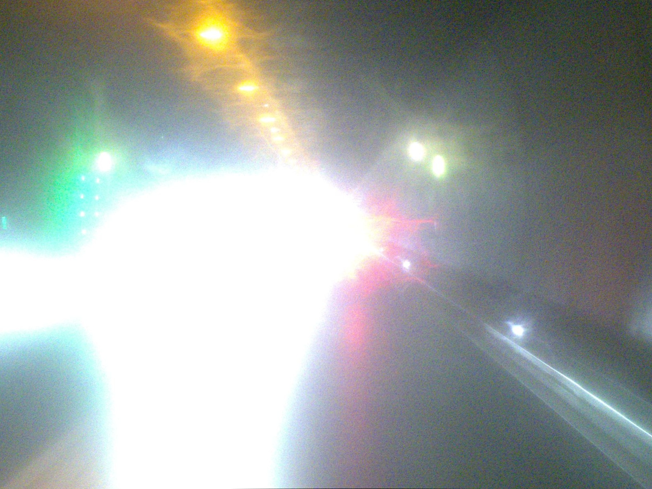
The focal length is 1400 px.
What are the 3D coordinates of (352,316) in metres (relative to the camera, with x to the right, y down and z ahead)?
(0.50, 1.34, 25.97)

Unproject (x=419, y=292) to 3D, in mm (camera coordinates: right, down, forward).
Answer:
(1723, 880, 25784)

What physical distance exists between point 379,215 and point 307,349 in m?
2.82

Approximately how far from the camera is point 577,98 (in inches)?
776

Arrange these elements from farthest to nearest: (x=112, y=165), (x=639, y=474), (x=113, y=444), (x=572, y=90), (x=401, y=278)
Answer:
(x=112, y=165) → (x=401, y=278) → (x=572, y=90) → (x=113, y=444) → (x=639, y=474)

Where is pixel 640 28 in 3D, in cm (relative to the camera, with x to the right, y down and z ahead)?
(355, -243, 1570)

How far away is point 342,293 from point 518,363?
1198 cm

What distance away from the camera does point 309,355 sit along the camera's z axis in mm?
25989

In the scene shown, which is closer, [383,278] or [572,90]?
[572,90]

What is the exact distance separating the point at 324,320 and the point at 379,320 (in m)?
1.04

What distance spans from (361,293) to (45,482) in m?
18.1

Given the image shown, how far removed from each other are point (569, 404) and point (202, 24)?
15753 millimetres

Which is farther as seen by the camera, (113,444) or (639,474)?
(113,444)

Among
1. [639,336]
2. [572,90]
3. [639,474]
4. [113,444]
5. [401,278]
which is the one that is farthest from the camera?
[401,278]

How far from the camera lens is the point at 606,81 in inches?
702

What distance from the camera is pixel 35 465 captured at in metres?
8.37

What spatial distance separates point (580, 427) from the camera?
32.6 feet

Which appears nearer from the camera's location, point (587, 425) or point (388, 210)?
point (587, 425)

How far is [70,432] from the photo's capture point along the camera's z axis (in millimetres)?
9667

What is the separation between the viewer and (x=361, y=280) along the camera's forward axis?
1030 inches

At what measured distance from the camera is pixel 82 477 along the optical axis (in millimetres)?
8226

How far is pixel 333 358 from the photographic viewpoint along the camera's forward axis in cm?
2587

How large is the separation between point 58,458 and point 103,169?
3226 centimetres
